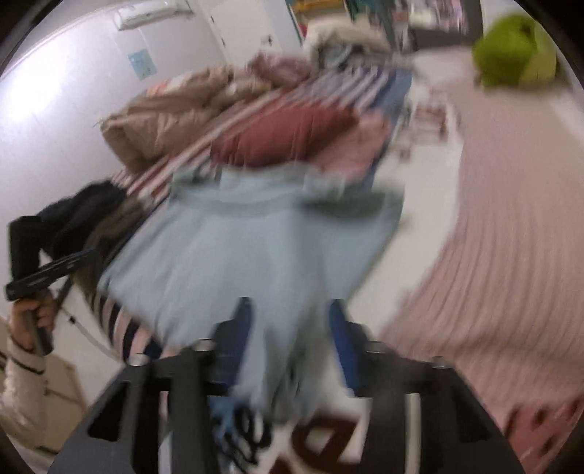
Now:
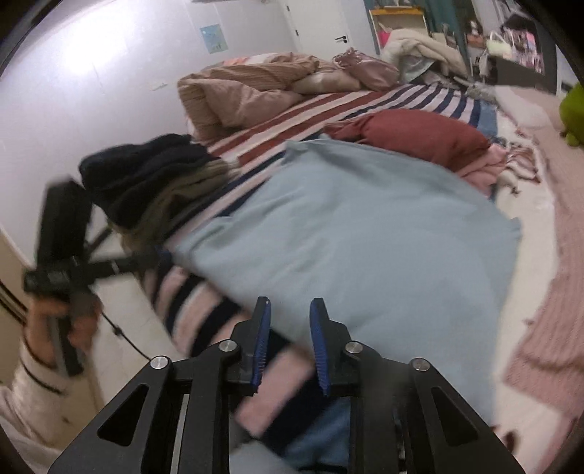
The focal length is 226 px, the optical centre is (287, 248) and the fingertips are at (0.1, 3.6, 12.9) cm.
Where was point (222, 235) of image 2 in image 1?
[126, 266]
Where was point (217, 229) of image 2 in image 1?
[125, 260]
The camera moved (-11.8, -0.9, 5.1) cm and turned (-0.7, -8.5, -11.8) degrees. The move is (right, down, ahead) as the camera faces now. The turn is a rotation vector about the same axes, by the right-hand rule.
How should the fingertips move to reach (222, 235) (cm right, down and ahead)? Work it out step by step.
Same point in image 1: (126, 266)
Lens distortion: too large to triangulate
Depth ≈ 25.7 cm
Right of the camera ≈ -7.6 cm
Down from the camera ≈ -1.5 cm
Offset = (right, down, depth) − fingertips = (-7.6, -1.5, 25.7) − (0.1, 3.6, 12.9) = (-7.7, -5.1, 12.8) cm
Between the fingers? no
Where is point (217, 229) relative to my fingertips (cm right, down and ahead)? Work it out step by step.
Same point in image 1: (125, 260)
Lens distortion: too large to triangulate
Depth ≈ 26.4 cm
Right of the camera ≈ -8.5 cm
Down from the camera ≈ -2.4 cm
Offset = (right, down, depth) − fingertips = (-8.5, -2.4, 26.4) − (0.1, 3.6, 12.9) = (-8.6, -6.0, 13.5) cm
Between the fingers? no
